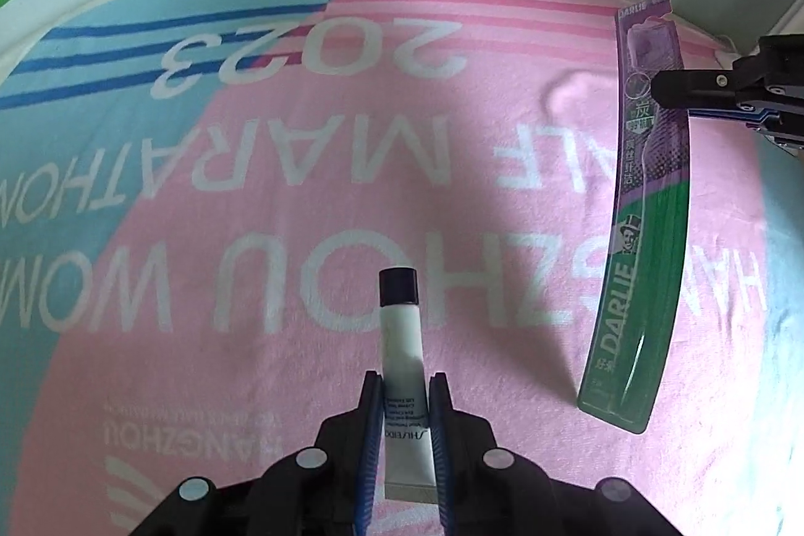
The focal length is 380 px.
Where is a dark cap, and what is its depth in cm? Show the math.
Position in the image: (398, 282)
Endpoints: (379, 287), (417, 285)
Size in the image = √((417 - 379)² + (287 - 285)²) = 38 px
Physical size ≈ 1.2 cm
Depth = focal length · physical size / size in the image = 380 · 1.2 / 38 = 12.0 cm
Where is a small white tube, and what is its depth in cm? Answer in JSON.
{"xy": [409, 477], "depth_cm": 11.5}
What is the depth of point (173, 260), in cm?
16.4
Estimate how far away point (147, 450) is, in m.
0.139
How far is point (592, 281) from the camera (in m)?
0.181
